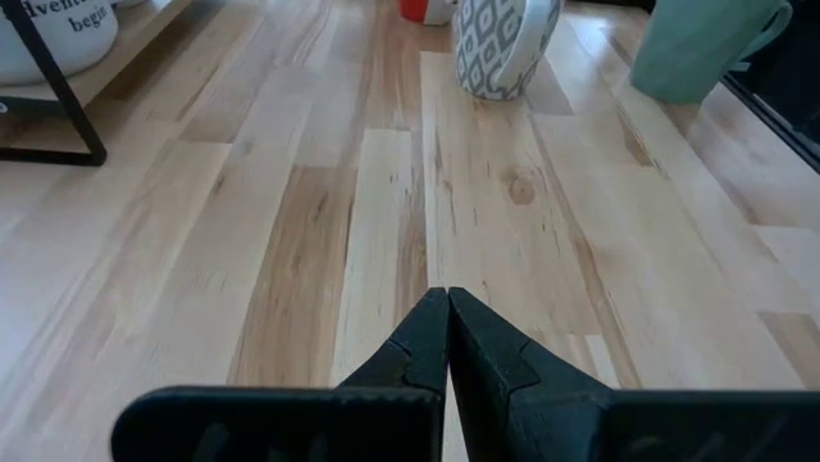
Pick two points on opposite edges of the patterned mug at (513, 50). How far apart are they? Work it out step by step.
Physical size ≈ 7.4 cm
Edges: (456, 50), (545, 50)
Size in the image = 545 - 456 = 89 px
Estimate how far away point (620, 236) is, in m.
0.257
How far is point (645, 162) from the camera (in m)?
0.315
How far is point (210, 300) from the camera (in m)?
0.200
